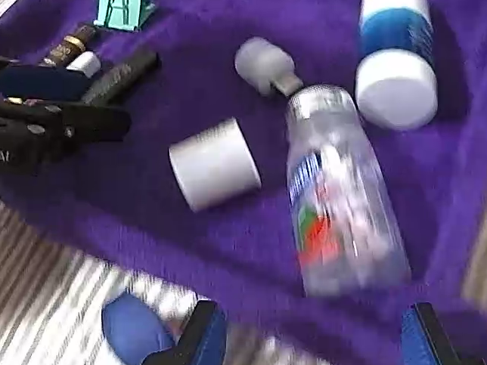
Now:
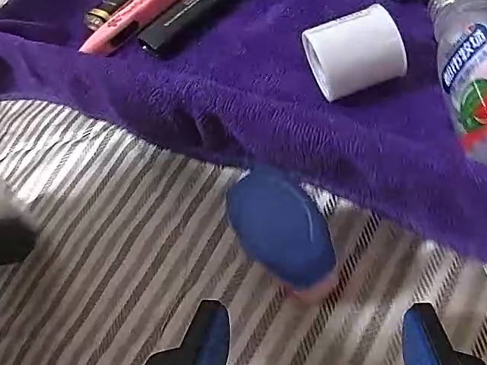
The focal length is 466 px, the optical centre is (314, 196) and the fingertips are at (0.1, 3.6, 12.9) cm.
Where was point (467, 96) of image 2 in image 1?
[302, 220]
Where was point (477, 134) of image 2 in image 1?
[308, 257]
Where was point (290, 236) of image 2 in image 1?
[145, 345]
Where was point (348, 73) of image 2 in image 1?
[207, 190]
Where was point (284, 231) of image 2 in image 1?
[140, 342]
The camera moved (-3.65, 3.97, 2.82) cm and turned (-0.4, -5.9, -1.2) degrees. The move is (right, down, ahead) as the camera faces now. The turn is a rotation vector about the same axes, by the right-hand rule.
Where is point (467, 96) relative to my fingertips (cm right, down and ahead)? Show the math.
Same point in image 1: (302, 220)
Lens distortion: large, but it has little effect on this depth
Corrected for the turn = (302, 220) rotated by (0.4, 5.9, 1.2) degrees = (350, 217)
Parallax in y = 217 − 96 = 121 px
Pixels from centre = 217 − 196 = 21 px
Depth = (focal length × move down − pixels from centre × move ahead) ÷ parallax = (466 × 3.97 − 21 × 2.82) ÷ 121 = (1850.02 − 59.22) ÷ 121 = 1790.8 ÷ 121 = 14.8 cm
Right of the camera ≈ 5.1 cm
Down from the camera ≈ -3.4 cm
From the fingertips = (right, down, depth) − fingertips = (5.1, -3.4, 14.8) − (0.1, 3.6, 12.9) = (5.0, -7.0, 1.9) cm
Between the fingers? no
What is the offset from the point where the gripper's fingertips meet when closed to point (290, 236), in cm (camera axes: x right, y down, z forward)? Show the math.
Same point in image 1: (145, 345)
Lens distortion: too large to triangulate
Estimated depth ≈ 11.9 cm
Right of the camera = (x − centre x) × depth ÷ focal length = (290 − 314) × 11.9 ÷ 466 = -0.6 cm
Down from the camera = (y − centre y) × depth ÷ focal length = (236 − 196) × 11.9 ÷ 466 = 1.0 cm
From the fingertips = (right, down, depth) − fingertips = (-0.6, 1.0, 11.9) − (0.1, 3.6, 12.9) = (-0.7, -2.6, -1.0) cm
Between the fingers? no
